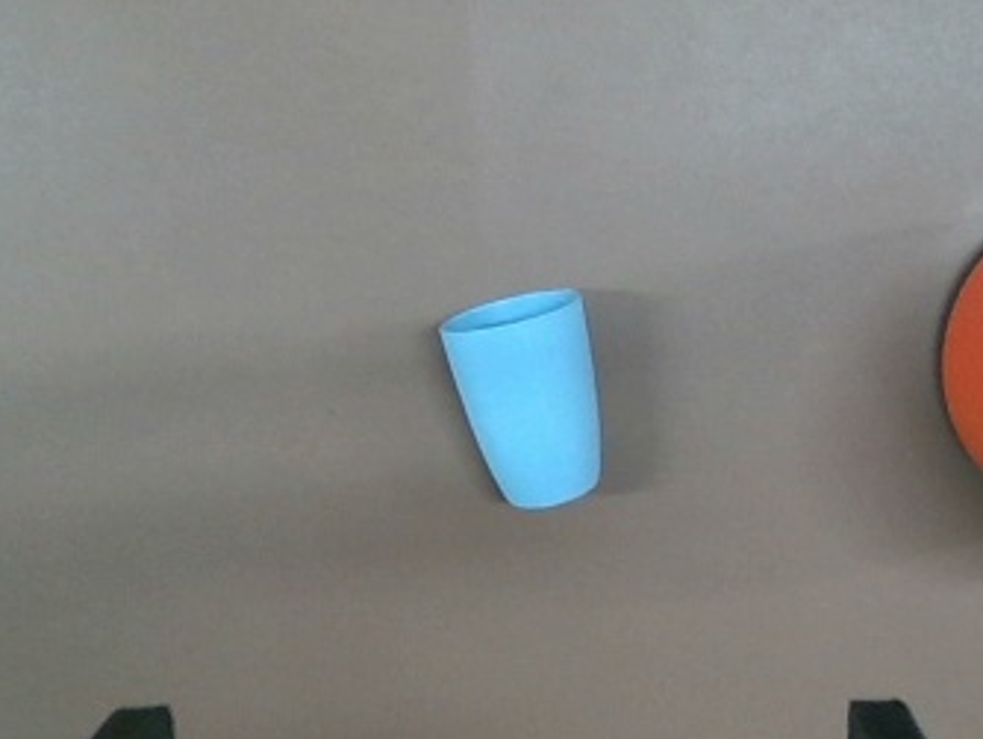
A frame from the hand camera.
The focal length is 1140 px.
how long is the cup located at (519,360) actually, not in the image
=> 4.9 inches.
2 inches: is the cup located at (519,360) wider than that? True or false?
=> True.
